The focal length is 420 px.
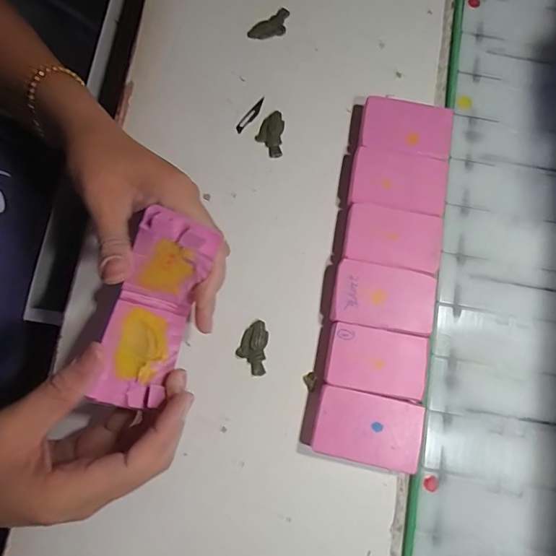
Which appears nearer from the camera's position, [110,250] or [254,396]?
[110,250]

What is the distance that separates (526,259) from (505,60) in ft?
0.553

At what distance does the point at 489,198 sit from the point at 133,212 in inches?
10.22

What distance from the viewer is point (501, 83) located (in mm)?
342

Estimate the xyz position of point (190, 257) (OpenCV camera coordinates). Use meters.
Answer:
(-0.050, -0.012, 0.243)

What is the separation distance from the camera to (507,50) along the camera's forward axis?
0.347 metres

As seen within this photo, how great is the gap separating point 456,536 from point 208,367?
0.659 ft

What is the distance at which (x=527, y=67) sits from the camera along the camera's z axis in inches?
13.67

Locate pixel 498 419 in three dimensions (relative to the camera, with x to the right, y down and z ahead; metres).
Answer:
(0.153, 0.098, 0.291)

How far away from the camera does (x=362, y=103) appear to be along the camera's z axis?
342 mm

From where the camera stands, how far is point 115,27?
0.420 metres

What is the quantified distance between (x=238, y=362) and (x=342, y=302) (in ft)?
0.281

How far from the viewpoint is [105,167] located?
0.822ft

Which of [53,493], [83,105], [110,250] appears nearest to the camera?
[53,493]

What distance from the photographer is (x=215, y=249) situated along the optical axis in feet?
0.784

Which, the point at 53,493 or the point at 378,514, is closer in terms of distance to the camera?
the point at 53,493

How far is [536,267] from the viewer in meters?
0.314

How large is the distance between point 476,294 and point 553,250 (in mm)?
72

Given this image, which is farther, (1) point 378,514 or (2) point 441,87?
(2) point 441,87

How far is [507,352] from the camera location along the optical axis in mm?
302

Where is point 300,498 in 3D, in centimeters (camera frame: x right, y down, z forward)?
(1.6, 15.1, 28.8)

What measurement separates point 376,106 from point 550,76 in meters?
0.155

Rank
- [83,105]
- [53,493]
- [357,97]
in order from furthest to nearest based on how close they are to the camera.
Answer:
[357,97]
[83,105]
[53,493]
